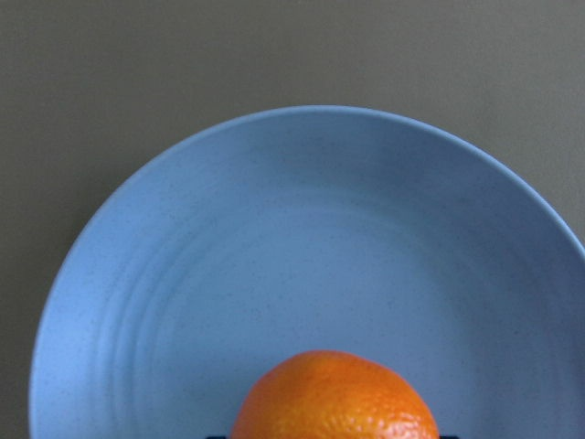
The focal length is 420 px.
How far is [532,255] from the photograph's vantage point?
0.162 metres

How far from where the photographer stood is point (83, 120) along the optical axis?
0.691ft

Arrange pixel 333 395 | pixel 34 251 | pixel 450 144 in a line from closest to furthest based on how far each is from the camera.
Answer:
1. pixel 333 395
2. pixel 450 144
3. pixel 34 251

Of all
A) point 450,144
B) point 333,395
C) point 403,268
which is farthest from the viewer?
point 403,268

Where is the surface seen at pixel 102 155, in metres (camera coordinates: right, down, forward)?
(-0.094, -0.031, 0.208)

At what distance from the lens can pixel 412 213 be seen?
0.179 metres

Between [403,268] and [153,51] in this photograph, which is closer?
[403,268]

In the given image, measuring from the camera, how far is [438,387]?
17.9cm

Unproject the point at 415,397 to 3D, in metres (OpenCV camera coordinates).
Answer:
(0.040, 0.059, 0.139)

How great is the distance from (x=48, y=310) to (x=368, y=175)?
14.0 cm

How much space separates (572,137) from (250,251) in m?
0.151

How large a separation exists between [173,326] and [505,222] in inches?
5.72

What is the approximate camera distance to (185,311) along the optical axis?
189 mm

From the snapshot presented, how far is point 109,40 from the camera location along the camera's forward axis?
0.698 ft

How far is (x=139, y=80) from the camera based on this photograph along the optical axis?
20.9cm

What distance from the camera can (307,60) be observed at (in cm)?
20.1

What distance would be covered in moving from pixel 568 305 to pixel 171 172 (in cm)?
16.1

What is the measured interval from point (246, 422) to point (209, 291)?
67 mm

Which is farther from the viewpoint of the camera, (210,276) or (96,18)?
(96,18)

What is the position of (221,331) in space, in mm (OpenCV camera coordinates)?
(-32, 51, 189)

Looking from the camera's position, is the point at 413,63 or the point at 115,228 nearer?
the point at 115,228

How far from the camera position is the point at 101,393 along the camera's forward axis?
178mm

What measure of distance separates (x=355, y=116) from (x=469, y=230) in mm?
66
